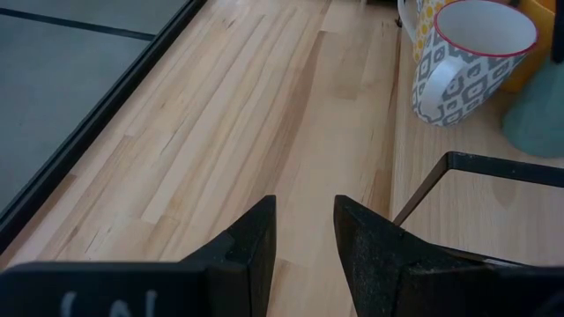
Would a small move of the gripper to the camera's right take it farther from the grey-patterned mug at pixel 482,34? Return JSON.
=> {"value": "no"}
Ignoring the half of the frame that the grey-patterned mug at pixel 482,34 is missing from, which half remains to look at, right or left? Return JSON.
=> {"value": "right"}
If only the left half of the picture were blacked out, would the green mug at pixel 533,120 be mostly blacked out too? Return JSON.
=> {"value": "no"}
